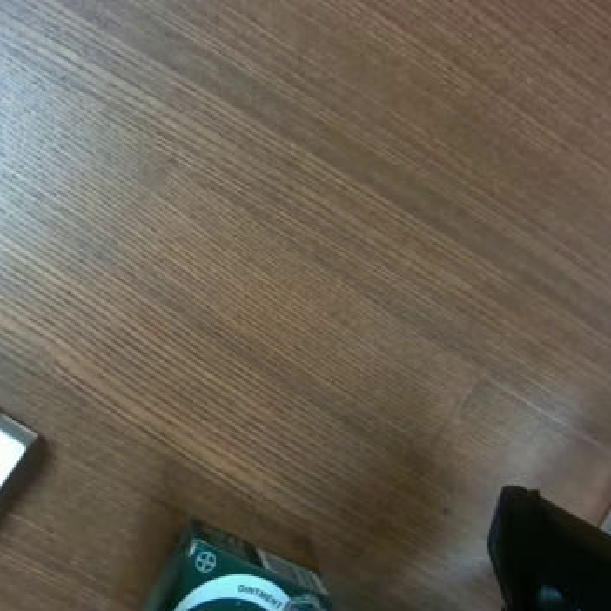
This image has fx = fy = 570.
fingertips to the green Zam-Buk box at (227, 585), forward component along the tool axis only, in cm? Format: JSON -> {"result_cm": 7.4}
